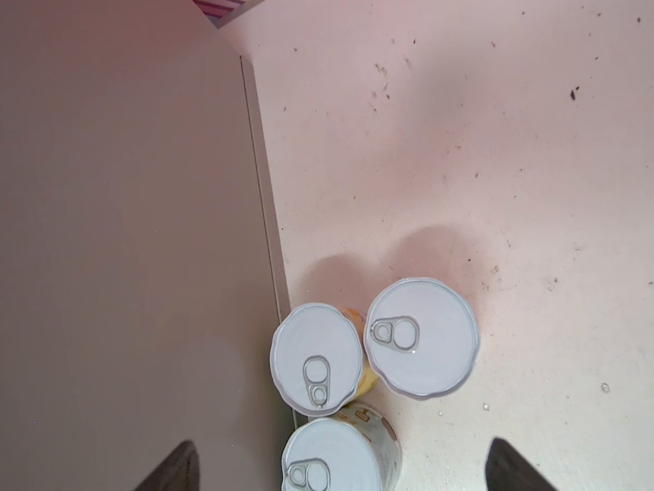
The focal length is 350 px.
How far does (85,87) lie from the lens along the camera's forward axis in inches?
8.28

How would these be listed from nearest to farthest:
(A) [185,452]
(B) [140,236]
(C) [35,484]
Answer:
(A) [185,452] < (C) [35,484] < (B) [140,236]

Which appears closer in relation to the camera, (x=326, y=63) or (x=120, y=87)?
(x=120, y=87)

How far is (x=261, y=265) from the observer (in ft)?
1.075

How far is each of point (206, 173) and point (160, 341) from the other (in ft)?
0.445

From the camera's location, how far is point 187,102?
0.297 metres

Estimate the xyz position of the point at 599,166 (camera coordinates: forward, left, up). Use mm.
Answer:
(259, -203, 55)

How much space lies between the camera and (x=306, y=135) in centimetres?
37.3

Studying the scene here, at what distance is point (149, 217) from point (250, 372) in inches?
5.15

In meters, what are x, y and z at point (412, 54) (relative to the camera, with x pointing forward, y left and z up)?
(0.342, -0.082, 0.171)

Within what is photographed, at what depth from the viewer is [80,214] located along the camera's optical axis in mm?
187

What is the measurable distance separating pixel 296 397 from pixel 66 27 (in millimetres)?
259

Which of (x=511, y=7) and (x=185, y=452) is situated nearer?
(x=185, y=452)

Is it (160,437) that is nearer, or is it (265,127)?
(160,437)

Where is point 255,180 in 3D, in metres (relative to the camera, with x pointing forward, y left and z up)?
(0.358, 0.071, 0.061)

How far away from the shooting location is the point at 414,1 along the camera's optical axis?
352mm

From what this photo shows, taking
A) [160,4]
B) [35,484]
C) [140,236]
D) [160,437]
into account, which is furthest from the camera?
[160,4]

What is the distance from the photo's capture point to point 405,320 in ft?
0.767

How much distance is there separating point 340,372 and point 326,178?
18.1 centimetres

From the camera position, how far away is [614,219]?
248 millimetres

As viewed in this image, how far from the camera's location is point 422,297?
23.3cm

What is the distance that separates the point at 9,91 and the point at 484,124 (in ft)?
1.022

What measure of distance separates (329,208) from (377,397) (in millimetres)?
167
